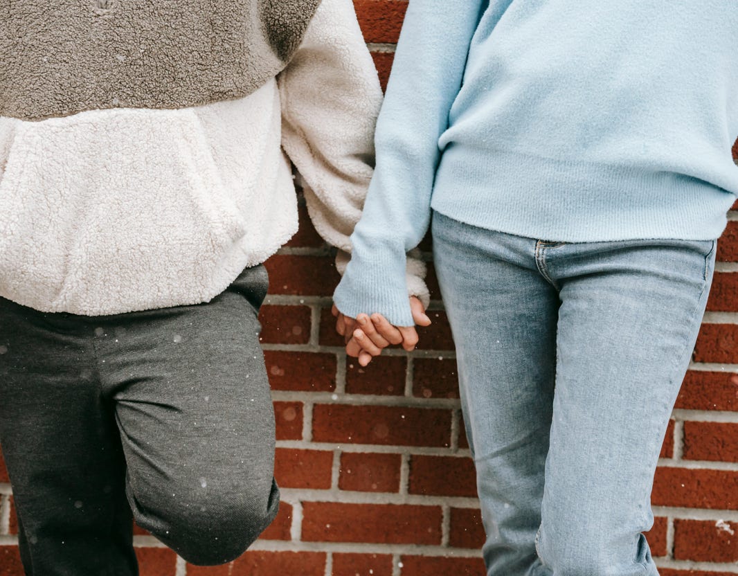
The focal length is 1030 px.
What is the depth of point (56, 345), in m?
1.167
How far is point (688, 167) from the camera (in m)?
1.079
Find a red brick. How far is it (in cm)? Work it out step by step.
Position in the image: (381, 424)
Edge pixels: (313, 421), (450, 428)
Size in the image = √((450 − 313)² + (428 − 421)²) = 137 px
Actual size ≈ 19.8 cm
Depth = focal length × actual size / size in the image = 1030 × 19.8 / 137 = 148.9 cm
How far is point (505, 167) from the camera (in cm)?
115.0
